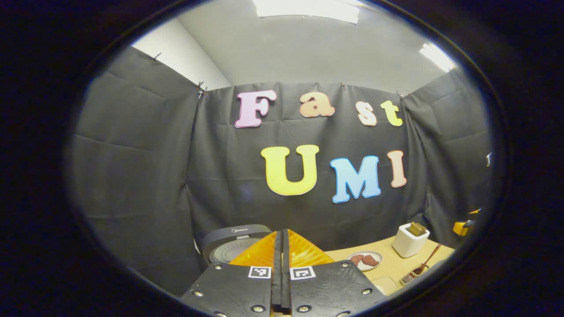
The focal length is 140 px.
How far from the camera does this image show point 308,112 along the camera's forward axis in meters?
0.89

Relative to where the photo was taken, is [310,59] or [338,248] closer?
[338,248]

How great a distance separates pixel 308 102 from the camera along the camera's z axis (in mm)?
892

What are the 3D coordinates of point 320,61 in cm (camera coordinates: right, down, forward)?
(55.3, -169.7, 151.1)

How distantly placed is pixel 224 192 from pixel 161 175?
438 mm

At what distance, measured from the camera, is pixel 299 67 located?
1.70 metres

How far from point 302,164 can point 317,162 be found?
97 millimetres

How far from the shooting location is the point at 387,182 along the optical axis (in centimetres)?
78.1

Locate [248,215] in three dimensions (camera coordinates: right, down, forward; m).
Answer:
(-0.216, 0.380, 0.822)

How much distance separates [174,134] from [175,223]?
0.65 meters

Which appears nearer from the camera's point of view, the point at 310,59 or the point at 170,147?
the point at 170,147

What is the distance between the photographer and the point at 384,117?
2.719 ft

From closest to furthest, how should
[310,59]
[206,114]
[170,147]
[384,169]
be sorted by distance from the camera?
[170,147] < [384,169] < [206,114] < [310,59]

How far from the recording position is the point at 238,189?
33.43 inches

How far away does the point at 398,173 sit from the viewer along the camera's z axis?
779 mm

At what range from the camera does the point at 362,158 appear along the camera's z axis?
0.82 metres

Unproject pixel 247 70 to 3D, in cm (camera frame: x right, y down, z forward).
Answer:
(-55.6, -167.6, 174.5)

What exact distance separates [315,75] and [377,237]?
254.3 cm

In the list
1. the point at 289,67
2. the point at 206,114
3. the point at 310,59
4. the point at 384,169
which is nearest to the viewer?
the point at 384,169

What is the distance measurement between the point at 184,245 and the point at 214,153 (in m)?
0.77

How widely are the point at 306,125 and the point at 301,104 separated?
7.34 inches

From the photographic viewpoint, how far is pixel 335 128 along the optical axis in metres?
0.86
